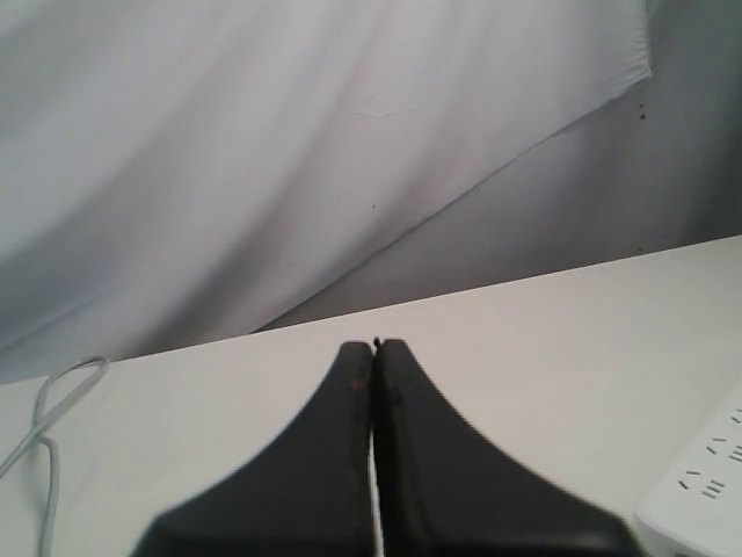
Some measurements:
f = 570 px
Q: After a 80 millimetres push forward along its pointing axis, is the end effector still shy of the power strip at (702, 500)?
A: yep
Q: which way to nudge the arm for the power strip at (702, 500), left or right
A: right
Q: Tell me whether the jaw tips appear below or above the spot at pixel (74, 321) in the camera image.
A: below
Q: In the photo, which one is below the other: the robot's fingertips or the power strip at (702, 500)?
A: the power strip at (702, 500)
